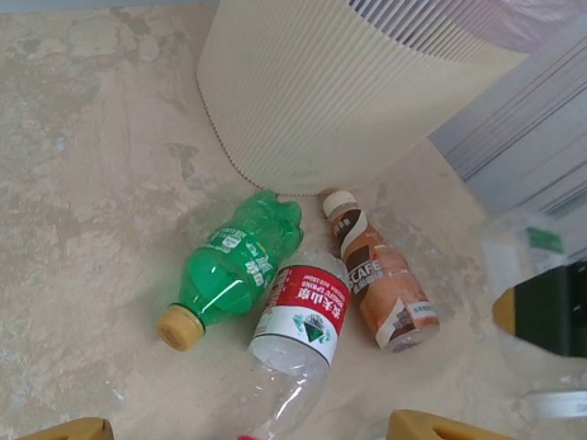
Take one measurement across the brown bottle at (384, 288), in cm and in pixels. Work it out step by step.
Physical size ≈ 16.6 cm
Edge pixels: (332, 193), (414, 343)
Size in the image = √((414 − 332)² + (343 − 193)²) = 171 px
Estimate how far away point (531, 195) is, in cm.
67.7
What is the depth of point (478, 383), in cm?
49.7
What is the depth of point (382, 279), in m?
0.429
